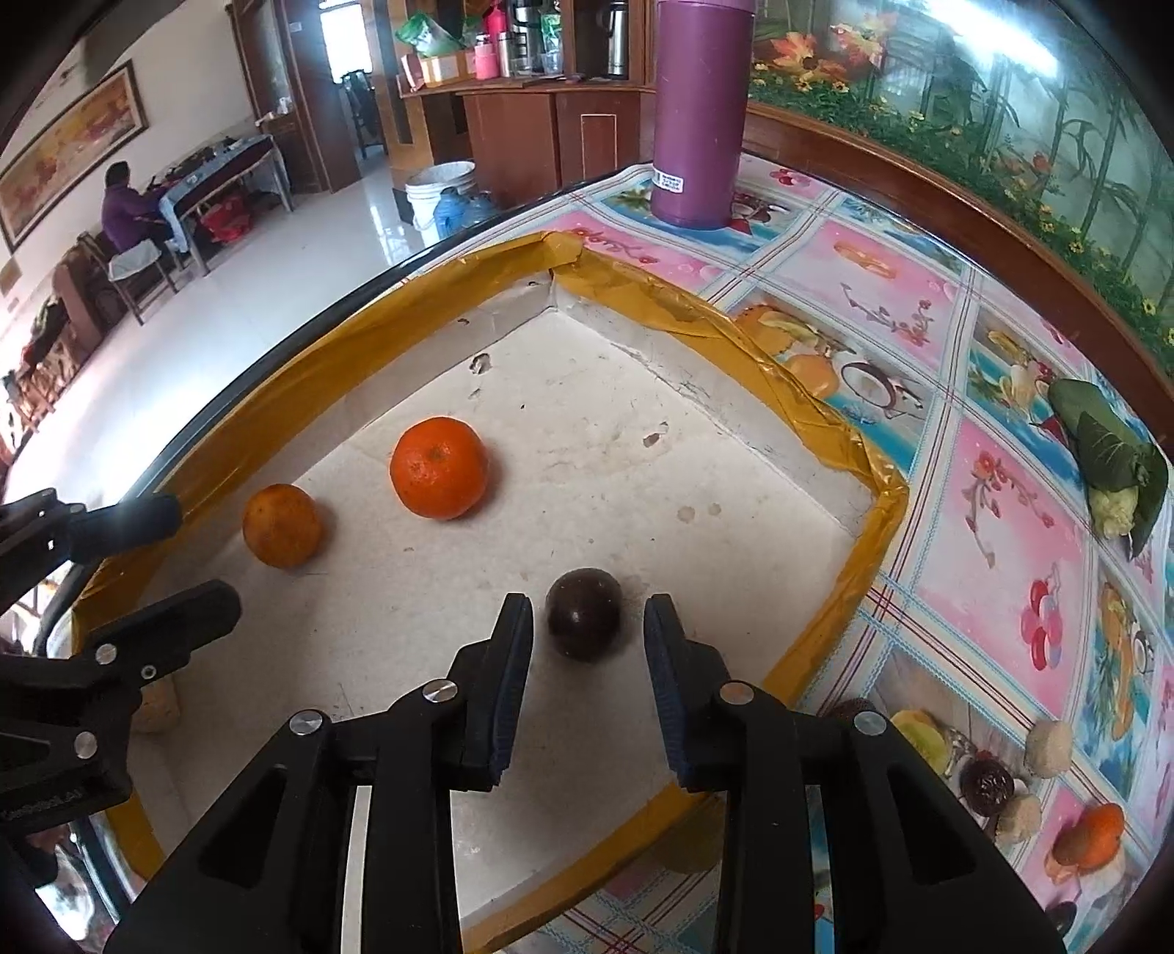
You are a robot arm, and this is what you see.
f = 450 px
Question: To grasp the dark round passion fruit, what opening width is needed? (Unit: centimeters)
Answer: 2.2 cm

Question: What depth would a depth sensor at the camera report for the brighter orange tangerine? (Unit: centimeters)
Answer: 14.2 cm

